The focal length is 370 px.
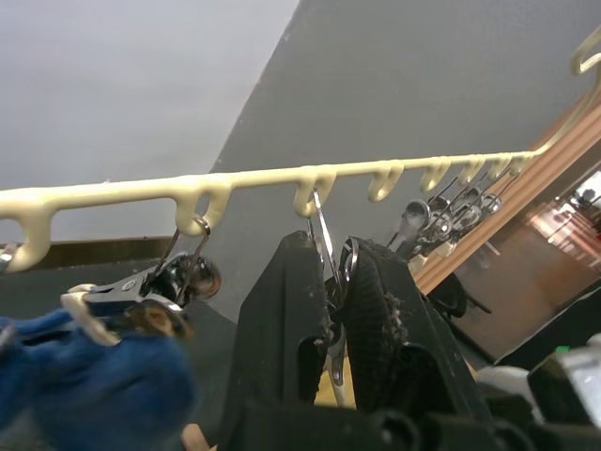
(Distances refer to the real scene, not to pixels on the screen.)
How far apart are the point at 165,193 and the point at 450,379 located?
0.073 m

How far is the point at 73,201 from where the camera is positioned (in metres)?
0.079

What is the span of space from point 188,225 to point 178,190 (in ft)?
0.039

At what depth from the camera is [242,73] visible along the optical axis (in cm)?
89.9

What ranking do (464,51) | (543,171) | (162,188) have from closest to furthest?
(162,188) → (543,171) → (464,51)

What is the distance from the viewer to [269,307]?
2.74 inches

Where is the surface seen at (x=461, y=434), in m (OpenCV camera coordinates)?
(0.021, 0.027, 0.047)

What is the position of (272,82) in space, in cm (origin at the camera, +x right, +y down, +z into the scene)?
(-7.3, -37.1, 95.1)

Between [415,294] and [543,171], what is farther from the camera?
[543,171]

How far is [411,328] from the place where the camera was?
0.066m

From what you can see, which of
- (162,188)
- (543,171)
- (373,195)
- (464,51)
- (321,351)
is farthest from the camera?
(464,51)

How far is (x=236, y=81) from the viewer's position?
900 mm

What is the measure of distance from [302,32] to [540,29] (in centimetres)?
49.2

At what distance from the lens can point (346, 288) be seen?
0.089 metres

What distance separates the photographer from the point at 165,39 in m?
0.733

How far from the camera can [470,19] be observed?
0.671 meters

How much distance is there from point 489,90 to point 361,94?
262mm

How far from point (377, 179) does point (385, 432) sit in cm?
11.0

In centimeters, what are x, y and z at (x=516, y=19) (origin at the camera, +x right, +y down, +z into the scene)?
(37.4, -35.9, 63.1)

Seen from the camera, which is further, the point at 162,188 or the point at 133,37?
the point at 133,37

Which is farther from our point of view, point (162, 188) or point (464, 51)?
point (464, 51)

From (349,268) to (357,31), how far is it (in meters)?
0.835

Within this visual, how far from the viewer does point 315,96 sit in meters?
0.889
